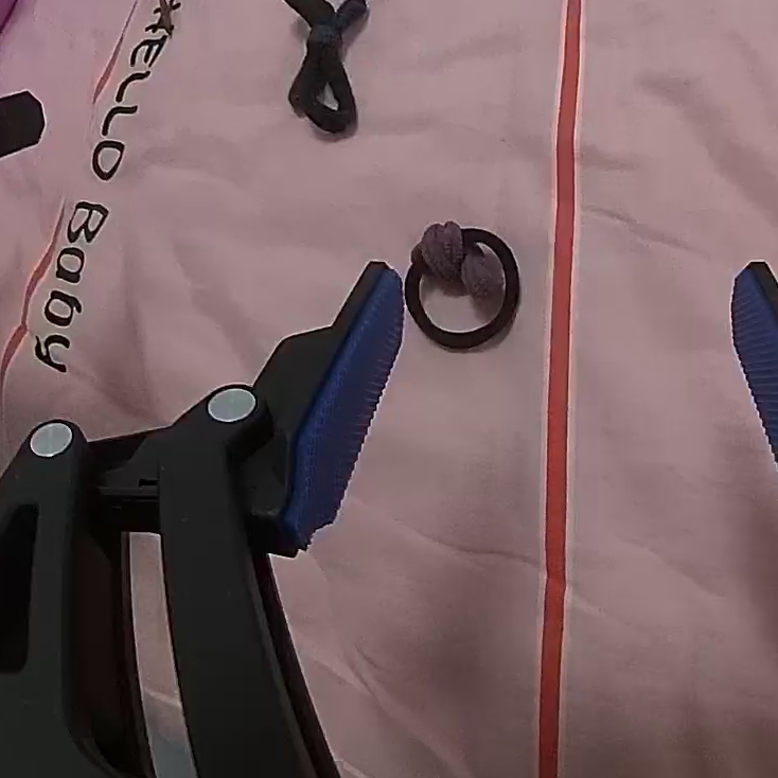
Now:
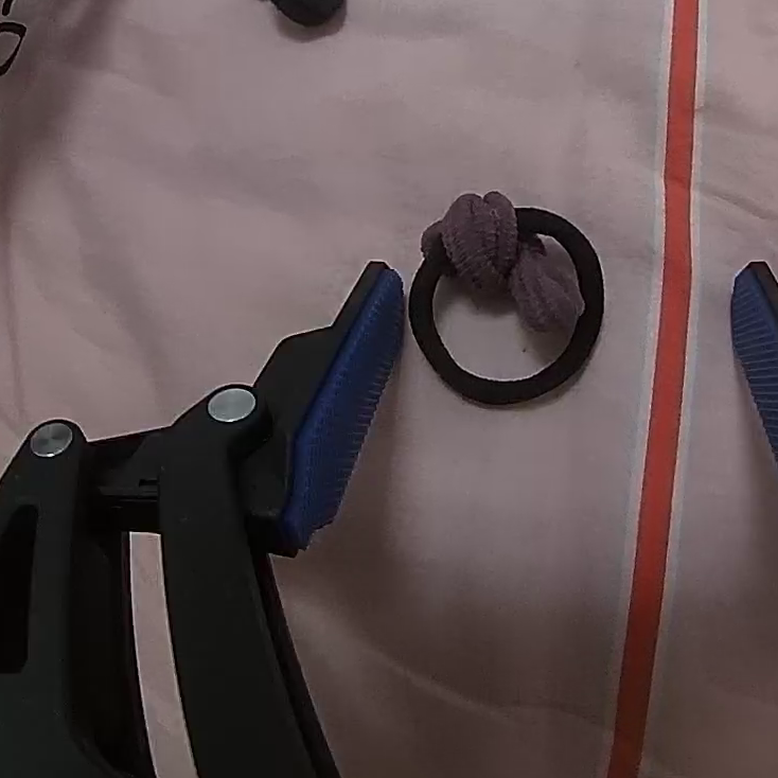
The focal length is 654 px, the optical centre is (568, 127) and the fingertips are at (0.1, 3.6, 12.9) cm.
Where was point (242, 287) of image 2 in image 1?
[301, 297]
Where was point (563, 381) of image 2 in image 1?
[498, 331]
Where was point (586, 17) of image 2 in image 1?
[507, 109]
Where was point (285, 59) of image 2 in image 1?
[320, 154]
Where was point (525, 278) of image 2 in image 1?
[468, 269]
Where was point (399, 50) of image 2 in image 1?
[392, 141]
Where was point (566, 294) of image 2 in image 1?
[494, 277]
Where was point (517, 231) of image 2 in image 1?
[463, 242]
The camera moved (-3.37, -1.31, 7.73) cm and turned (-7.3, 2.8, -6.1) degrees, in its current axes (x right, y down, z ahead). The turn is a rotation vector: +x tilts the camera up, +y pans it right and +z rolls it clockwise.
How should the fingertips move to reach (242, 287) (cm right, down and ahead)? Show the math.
Same point in image 1: (301, 297)
Lens distortion: large, but it mostly cancels out here
Corrected for the turn = (301, 297) rotated by (7.3, -2.8, 6.1) degrees = (257, 183)
Parallax in y = 183 - 287 = -104 px
Pixels from centre = 183 - 127 = 56 px
Depth = (focal length · move down - pixels from centre · move ahead) / parallax = (654 · (-1.31) - 56 · 7.73) / (-104) = (-856.74 - 432.88) / (-104) = -1289.62 / (-104) = 12.4 cm
Right of the camera ≈ -6.9 cm
Down from the camera ≈ 3.4 cm
Offset = (right, down, depth) - fingertips = (-6.9, 3.4, 12.4) - (0.1, 3.6, 12.9) = (-7.0, -0.2, -0.5) cm
Is that point where the fingertips would close? no
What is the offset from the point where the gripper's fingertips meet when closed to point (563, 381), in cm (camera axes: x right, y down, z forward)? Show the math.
Same point in image 1: (498, 331)
Lens distortion: small
Corrected for the turn = (498, 331) rotated by (7.3, -2.8, 6.1) degrees = (452, 234)
Parallax in y = 234 - 381 = -147 px
Pixels from centre = 234 - 127 = 107 px
Depth = (focal length · move down - pixels from centre · move ahead) / parallax = (654 · (-1.31) - 107 · 7.73) / (-147) = (-856.74 - 827.11) / (-147) = -1683.85 / (-147) = 11.5 cm
Right of the camera ≈ -0.1 cm
Down from the camera ≈ 4.7 cm
Offset = (right, down, depth) - fingertips = (-0.1, 4.7, 11.5) - (0.1, 3.6, 12.9) = (-0.2, 1.1, -1.4) cm
Is that point where the fingertips would close? yes
